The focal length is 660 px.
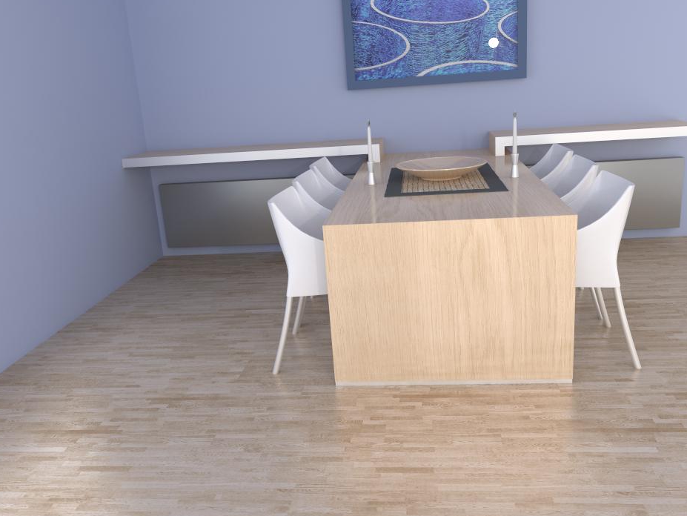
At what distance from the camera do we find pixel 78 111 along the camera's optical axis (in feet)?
13.5

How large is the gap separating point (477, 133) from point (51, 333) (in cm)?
313

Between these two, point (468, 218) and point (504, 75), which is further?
point (504, 75)

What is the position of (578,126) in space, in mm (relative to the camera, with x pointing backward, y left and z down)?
(-4635, -1656, -927)

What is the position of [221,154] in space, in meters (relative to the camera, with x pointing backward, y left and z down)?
(-4.57, 0.84, -0.72)

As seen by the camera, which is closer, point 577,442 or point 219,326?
point 577,442

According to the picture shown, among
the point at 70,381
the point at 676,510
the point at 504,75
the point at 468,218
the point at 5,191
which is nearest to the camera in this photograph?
the point at 676,510

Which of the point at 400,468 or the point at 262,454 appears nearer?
the point at 400,468

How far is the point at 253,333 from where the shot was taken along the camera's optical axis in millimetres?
3542

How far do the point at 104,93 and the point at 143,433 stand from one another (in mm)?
2719

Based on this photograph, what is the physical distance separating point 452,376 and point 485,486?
73cm

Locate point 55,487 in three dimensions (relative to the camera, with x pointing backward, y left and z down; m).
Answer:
(-2.27, 1.00, 0.79)

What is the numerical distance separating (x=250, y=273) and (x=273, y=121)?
1.16 m

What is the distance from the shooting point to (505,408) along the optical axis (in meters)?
2.58

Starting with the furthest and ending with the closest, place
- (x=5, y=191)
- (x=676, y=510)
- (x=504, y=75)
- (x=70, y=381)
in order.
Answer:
1. (x=504, y=75)
2. (x=5, y=191)
3. (x=70, y=381)
4. (x=676, y=510)

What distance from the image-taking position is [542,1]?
4491 mm

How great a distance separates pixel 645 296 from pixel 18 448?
3190 mm

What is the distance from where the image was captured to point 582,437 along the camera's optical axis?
7.67 feet

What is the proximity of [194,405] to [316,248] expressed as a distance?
2.78 feet

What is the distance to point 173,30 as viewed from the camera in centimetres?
483

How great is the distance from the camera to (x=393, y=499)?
207 cm

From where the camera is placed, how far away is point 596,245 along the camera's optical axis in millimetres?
2724

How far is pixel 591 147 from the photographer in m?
4.71
